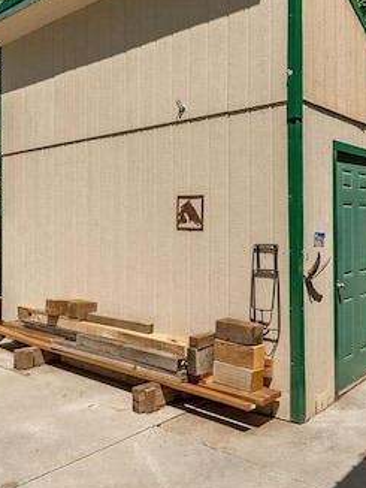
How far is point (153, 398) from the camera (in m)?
4.41
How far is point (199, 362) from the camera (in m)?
4.20
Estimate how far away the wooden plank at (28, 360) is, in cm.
573.8
